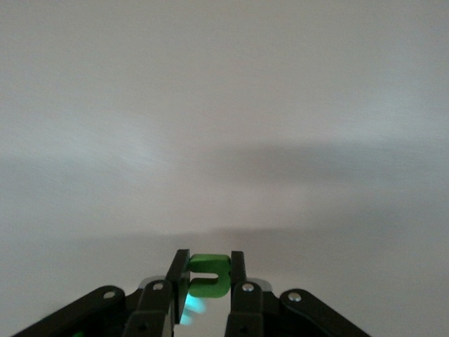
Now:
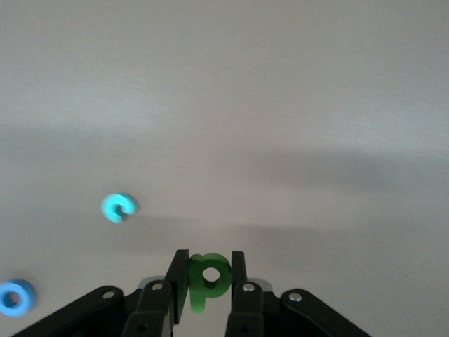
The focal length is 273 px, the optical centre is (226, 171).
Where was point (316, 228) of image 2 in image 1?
[398, 298]
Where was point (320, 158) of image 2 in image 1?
[391, 224]
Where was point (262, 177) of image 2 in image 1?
[333, 252]
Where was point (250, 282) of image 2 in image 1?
on the gripper
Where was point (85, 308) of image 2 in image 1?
on the gripper
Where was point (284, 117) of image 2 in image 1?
[348, 187]
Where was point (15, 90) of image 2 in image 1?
[56, 198]
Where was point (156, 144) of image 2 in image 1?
[217, 235]
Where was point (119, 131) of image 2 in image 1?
[174, 226]
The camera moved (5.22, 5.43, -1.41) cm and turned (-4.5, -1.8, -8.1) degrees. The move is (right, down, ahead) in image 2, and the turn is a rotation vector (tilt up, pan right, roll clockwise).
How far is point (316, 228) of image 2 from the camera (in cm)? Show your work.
Same point in image 1: (398, 298)
Lens distortion: small
Corrected for the turn = (398, 298) rotated by (4.5, 1.8, 8.1) degrees = (386, 298)
Disparity in x = 386 − 316 = 70 px
Pixels from centre = 386 − 226 = 160 px
Depth = (focal length × move right − pixels from centre × move ahead) / disparity = (273 × 5.22 − 160 × (-1.41)) / 70 = (1425.06 − (-225.6)) / 70 = 1650.66 / 70 = 23.6 cm
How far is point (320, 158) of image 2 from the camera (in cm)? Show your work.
Same point in image 1: (391, 224)
Lens distortion: small
Corrected for the turn = (391, 224) rotated by (4.5, 1.8, 8.1) degrees = (393, 226)
Disparity in x = 393 − 320 = 73 px
Pixels from centre = 393 − 226 = 167 px
Depth = (focal length × move right − pixels from centre × move ahead) / disparity = (273 × 5.22 − 167 × (-1.41)) / 73 = (1425.06 − (-235.47)) / 73 = 1660.53 / 73 = 22.7 cm
